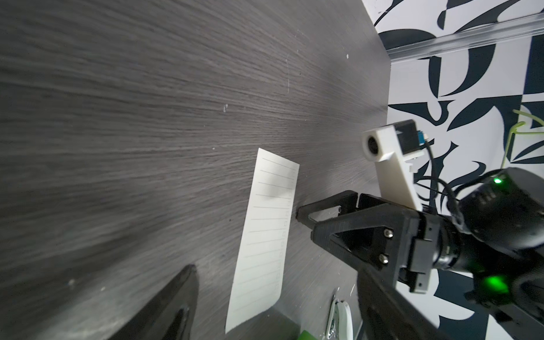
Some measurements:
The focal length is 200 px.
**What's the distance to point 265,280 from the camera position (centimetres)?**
19.3 centimetres from the camera.

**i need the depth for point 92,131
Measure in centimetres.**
Maybe 8.5 centimetres.

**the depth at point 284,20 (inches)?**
Depth: 7.0 inches.

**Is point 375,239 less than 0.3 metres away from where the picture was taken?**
yes

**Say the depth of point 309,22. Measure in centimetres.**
Somewhere near 21.4 centimetres.

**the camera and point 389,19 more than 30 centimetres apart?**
yes

